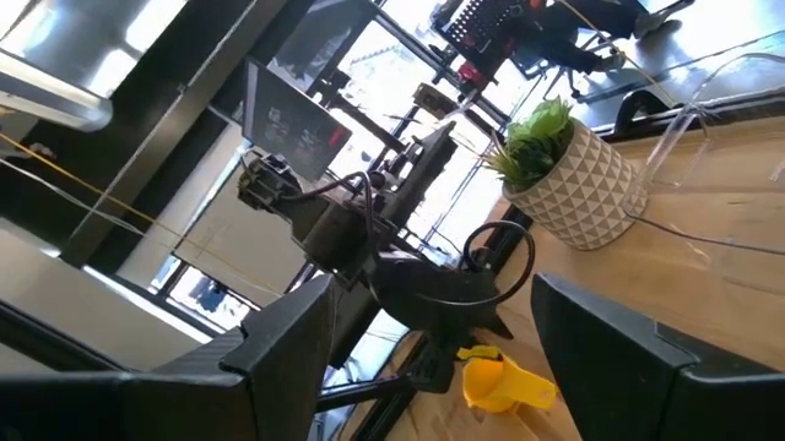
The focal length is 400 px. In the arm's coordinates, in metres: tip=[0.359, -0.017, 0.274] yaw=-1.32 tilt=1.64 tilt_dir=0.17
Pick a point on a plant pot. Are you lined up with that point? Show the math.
Plant pot: pixel (573, 202)
Going straight down, the gripper lands: below the image
Gap right in the image ≈ 0.077 m
Gap up in the image ≈ 0.355 m
Image right, in the arm's axes = (cos(yaw), sin(yaw)) = (cos(-1.32), sin(-1.32)) = (0.248, -0.969)
Image up, in the arm's axes = (-sin(yaw), cos(yaw)) = (0.969, 0.248)
Move = gap right × image right + gap up × image up = 0.077 × (0.248, -0.969) + 0.355 × (0.969, 0.248) = (0.363, 0.013) m
New position = tip + move = (0.359, -0.017) + (0.363, 0.013) = (0.722, -0.004) m
Distance to move = √(0.363² + 0.013²) = 0.363 m
Lined up (within 0.02 m)? 0.363 ≥ 0.02, so no
